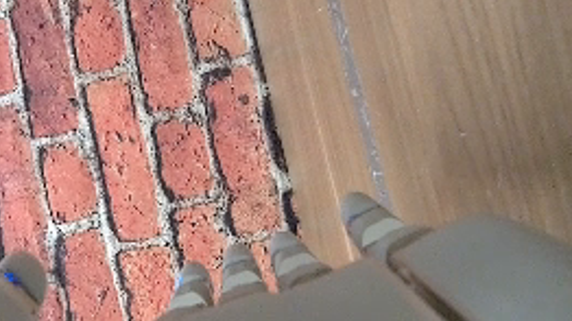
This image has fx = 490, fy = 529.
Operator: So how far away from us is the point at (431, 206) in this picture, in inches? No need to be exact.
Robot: 10 in.
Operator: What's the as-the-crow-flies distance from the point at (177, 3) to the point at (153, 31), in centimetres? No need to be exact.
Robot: That's roughly 4 cm.
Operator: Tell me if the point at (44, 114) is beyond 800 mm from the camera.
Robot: no
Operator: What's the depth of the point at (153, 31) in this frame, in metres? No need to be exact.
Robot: About 0.55 m from the camera.
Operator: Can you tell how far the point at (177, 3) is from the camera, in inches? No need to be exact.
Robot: About 22 in from the camera.
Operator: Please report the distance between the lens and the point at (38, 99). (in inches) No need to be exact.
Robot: Close to 21 in.
